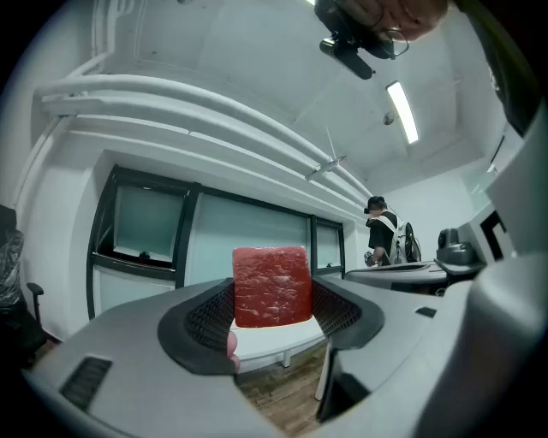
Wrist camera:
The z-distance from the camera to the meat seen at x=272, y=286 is 8.5 cm.
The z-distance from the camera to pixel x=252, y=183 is 123.6 cm.
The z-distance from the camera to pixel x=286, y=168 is 134.2 cm.
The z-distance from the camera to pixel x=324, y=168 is 118.8 cm.
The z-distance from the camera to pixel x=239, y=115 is 71.3 cm.
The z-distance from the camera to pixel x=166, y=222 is 107.5 cm.
